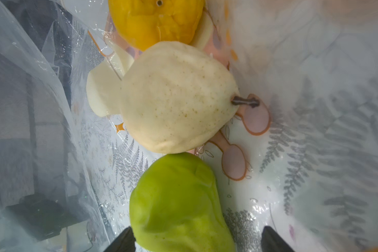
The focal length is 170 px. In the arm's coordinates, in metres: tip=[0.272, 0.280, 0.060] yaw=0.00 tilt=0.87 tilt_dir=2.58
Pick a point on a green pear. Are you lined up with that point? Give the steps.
Green pear: pixel (179, 215)
Going straight down, the gripper lands at: (243, 208)
Gap right in the image ≈ -0.015 m
Gap up in the image ≈ 0.007 m, after correcting for the viewing angle (in raw pixels, the point is below the landing spot)
Image right, in the arm's axes = (cos(yaw), sin(yaw)) = (cos(0.00), sin(0.00)) = (1.000, 0.000)
Image up, in the arm's axes = (-sin(yaw), cos(yaw)) = (0.000, 1.000)
Move = gap right × image right + gap up × image up = -0.015 × (1.000, 0.000) + 0.007 × (0.000, 1.000) = (-0.015, 0.007) m
Goal = tip + move = (0.272, 0.280) + (-0.015, 0.007) = (0.257, 0.287) m
Distance to move = √((-0.015)² + 0.007²) = 0.017 m
Lined up (within 0.02 m)? 0.017 < 0.02, so yes
